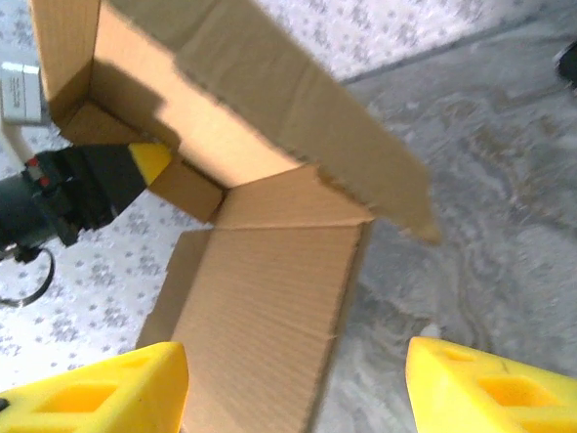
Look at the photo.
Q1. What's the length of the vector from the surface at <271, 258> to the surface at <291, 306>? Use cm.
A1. 4.4 centimetres.

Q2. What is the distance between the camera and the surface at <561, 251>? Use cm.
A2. 29.8 centimetres.

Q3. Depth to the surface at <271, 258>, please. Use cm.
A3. 22.8 centimetres.

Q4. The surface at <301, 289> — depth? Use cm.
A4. 18.9 centimetres.

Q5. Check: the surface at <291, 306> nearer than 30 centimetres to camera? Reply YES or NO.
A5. YES.

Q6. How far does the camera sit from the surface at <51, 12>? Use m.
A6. 0.166 metres.

